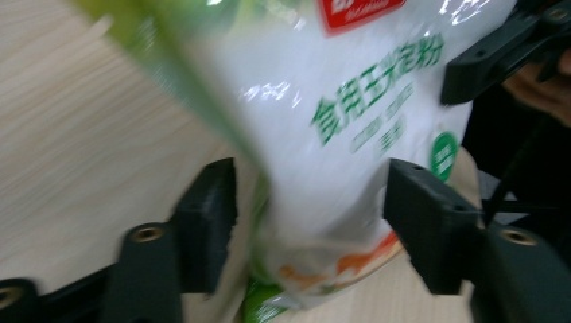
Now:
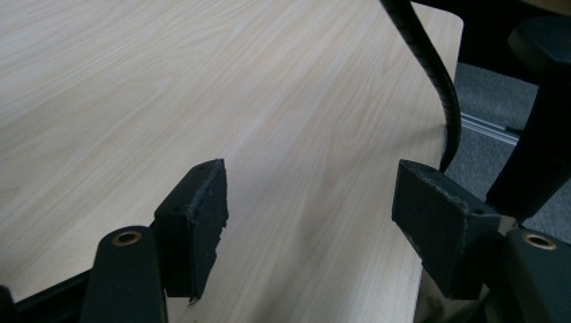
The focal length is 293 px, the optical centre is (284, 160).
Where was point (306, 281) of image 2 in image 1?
out of view
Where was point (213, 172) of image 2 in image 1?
on the gripper
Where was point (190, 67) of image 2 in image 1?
hidden
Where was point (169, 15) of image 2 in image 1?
[60, 105]
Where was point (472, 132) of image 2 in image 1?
hidden
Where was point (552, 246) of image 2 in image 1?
on the gripper
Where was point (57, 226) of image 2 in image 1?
out of view
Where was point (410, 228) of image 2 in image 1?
on the gripper
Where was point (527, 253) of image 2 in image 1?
on the gripper
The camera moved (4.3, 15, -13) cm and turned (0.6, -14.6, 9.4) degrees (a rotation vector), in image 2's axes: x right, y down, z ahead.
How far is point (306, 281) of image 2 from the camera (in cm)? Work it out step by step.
Same point in image 1: out of view, so can't triangulate
Estimated depth: about 15.6 cm
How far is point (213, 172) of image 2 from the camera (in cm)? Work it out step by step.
Same point in image 1: it moves with the camera, so can't triangulate
Estimated depth: about 9.0 cm
